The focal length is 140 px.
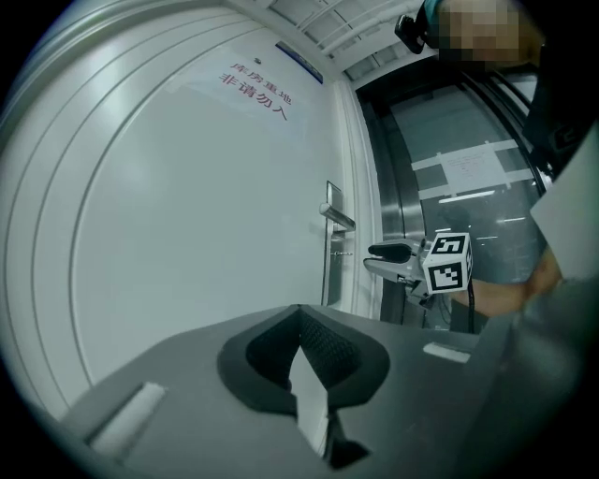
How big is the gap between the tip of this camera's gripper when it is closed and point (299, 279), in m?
0.167

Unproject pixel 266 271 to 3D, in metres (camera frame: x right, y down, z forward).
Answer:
(-0.055, 0.058, 0.227)

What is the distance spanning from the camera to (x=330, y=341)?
0.227ft

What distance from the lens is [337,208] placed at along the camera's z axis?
0.378 m

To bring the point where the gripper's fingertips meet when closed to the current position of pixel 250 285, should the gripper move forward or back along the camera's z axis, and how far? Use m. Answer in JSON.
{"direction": "forward", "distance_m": 0.096}

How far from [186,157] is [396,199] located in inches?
30.74

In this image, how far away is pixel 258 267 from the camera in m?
0.219

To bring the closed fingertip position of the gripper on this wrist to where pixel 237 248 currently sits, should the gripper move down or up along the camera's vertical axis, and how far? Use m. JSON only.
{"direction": "up", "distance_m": 0.037}

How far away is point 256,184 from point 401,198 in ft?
2.413

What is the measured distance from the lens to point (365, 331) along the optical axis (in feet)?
0.212

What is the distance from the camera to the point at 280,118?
0.274 m

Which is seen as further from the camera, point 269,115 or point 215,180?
point 269,115

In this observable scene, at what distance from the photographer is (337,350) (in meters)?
0.064

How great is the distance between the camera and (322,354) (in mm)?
75

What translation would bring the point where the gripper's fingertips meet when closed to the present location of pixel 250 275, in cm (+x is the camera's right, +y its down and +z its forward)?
(-8.4, 0.6, 9.8)

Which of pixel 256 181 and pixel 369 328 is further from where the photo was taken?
pixel 256 181

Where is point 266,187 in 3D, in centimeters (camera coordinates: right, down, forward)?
(-5.9, -8.8, 24.0)

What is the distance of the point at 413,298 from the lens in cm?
21.0

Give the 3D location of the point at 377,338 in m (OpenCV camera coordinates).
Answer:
(0.040, 0.052, 0.058)

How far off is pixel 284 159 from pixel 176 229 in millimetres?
237

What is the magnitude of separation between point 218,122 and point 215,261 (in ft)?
0.759

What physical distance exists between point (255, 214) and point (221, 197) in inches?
2.30

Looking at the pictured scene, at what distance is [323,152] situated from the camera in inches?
14.77

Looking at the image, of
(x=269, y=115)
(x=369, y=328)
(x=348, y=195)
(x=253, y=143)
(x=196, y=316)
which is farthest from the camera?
(x=348, y=195)

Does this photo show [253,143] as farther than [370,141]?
No

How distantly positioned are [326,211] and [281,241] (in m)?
0.097

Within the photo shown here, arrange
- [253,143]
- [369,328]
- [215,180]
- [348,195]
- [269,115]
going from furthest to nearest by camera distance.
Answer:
[348,195]
[269,115]
[253,143]
[215,180]
[369,328]
